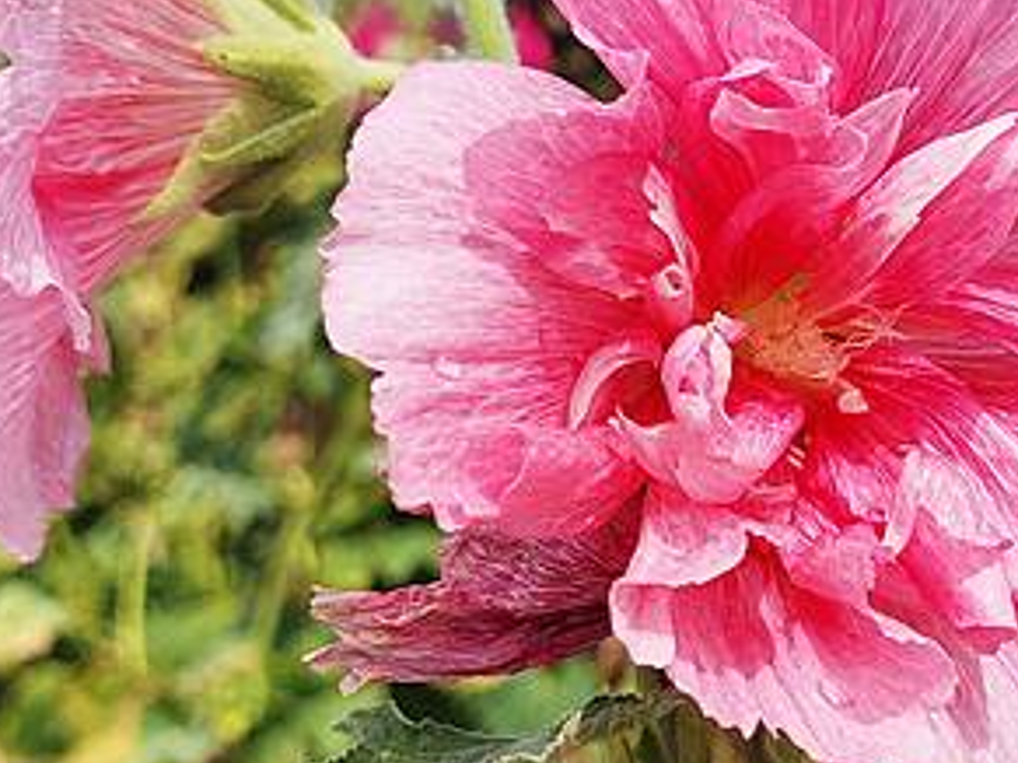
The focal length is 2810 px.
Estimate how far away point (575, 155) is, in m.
0.26
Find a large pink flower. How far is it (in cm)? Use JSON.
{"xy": [851, 292], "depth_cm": 27.0}
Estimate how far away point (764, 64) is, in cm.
26.0
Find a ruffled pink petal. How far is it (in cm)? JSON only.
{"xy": [474, 302], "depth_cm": 26.3}
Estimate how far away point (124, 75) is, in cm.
30.8
